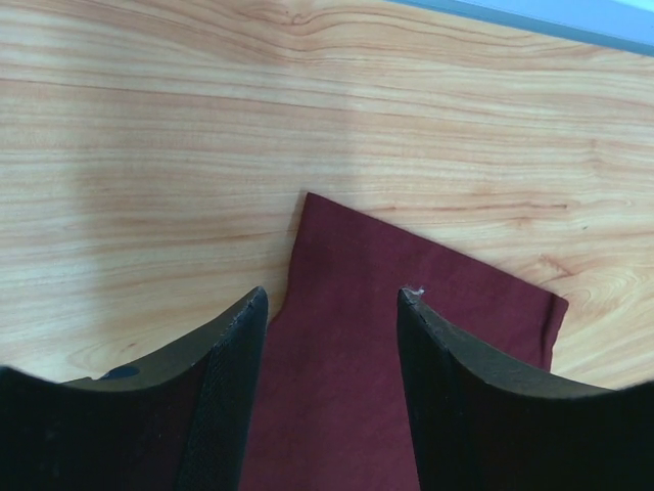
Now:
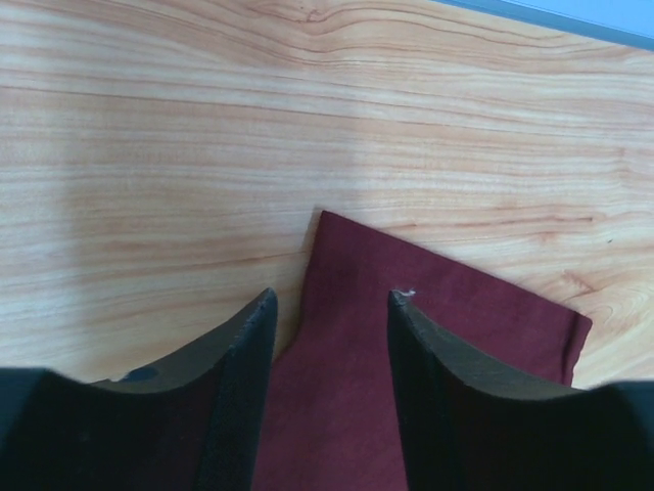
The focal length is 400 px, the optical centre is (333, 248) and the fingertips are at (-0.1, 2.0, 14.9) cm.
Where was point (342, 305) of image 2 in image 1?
[327, 280]
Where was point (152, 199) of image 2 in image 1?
[154, 180]
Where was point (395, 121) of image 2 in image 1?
[374, 113]
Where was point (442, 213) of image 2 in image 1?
[421, 197]
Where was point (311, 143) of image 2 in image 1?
[296, 132]
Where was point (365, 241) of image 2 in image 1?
[348, 222]
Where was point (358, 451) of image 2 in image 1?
[345, 419]
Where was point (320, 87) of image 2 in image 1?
[304, 82]
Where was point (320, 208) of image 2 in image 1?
[306, 190]
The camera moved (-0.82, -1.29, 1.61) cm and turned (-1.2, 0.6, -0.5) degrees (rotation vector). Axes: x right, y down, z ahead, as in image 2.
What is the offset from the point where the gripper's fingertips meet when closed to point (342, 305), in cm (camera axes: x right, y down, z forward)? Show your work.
Match in image 1: (327, 280)
Lens distortion: small
With the camera's turn undone = (327, 280) rotated by (1.2, -0.6, 0.5) degrees = (323, 272)
Shift in y = 272 − 305 = -33 px
Pixels from centre = 272 − 248 = 24 px
Depth = (focal length × move down − pixels from centre × move ahead) / shift = (400 × (-1.29) − 24 × 1.61) / (-33) = (-516 − 38.64) / (-33) = -554.64 / (-33) = 16.8 cm
Right of the camera = (x − centre x) × depth / focal length = (342 − 333) × 16.8 / 400 = 0.4 cm
Down from the camera = (y − centre y) × depth / focal length = (305 − 248) × 16.8 / 400 = 2.4 cm
From the fingertips = (right, down, depth) − fingertips = (0.4, 2.4, 16.8) − (-0.1, 2.0, 14.9) = (0.5, 0.4, 1.9) cm
Between the fingers? maybe
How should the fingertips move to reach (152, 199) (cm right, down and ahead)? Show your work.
Match in image 1: (154, 180)
Lens distortion: small
With the camera's turn undone = (154, 180) rotated by (1.2, -0.6, 0.5) degrees = (149, 169)
Shift in y = 169 − 199 = -30 px
Pixels from centre = 169 − 248 = -79 px
Depth = (focal length × move down − pixels from centre × move ahead) / shift = (400 × (-1.29) − (-79) × 1.61) / (-30) = (-516 − (-127.19)) / (-30) = -388.81 / (-30) = 13.0 cm
Right of the camera = (x − centre x) × depth / focal length = (152 − 333) × 13.0 / 400 = -5.9 cm
Down from the camera = (y − centre y) × depth / focal length = (199 − 248) × 13.0 / 400 = -1.6 cm
From the fingertips = (right, down, depth) − fingertips = (-5.9, -1.6, 13.0) − (-0.1, 2.0, 14.9) = (-5.8, -3.6, -1.9) cm
Between the fingers? no
